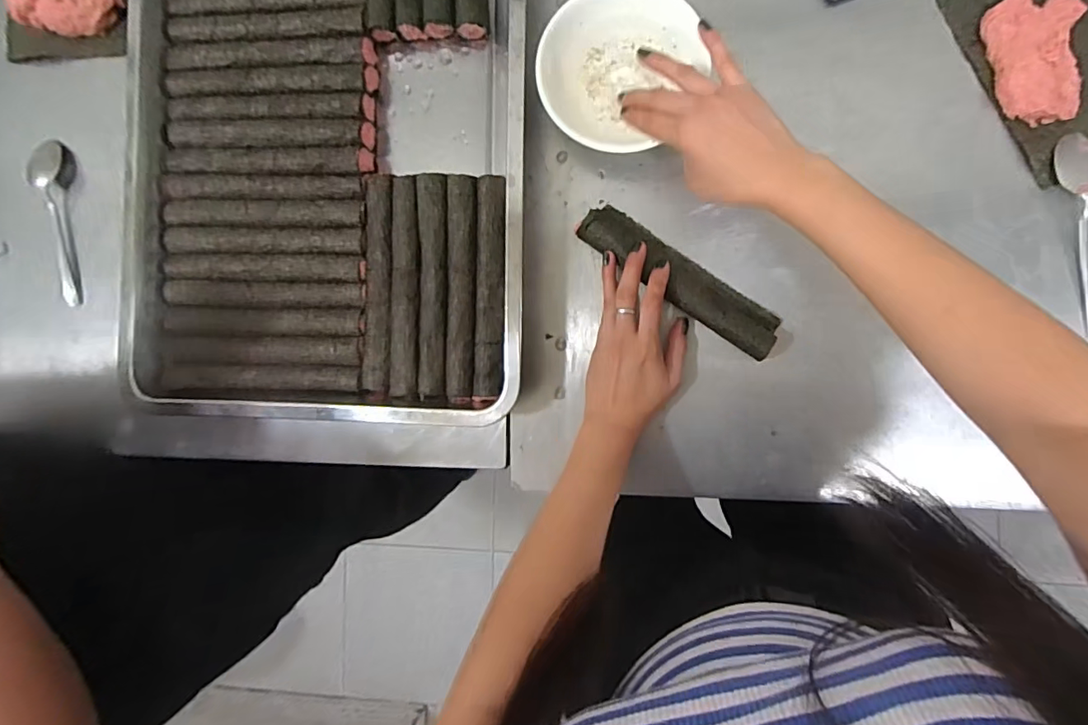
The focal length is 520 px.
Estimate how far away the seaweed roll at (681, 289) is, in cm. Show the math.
Edge pixels: (583, 217), (774, 345)
True size: about 20.6 cm
Size in the image = sqrt((774 - 583)^2 + (345 - 217)^2) = 230 px
Depth = focal length * true size / size in the image = 520 * 20.6 / 230 = 46.6 cm
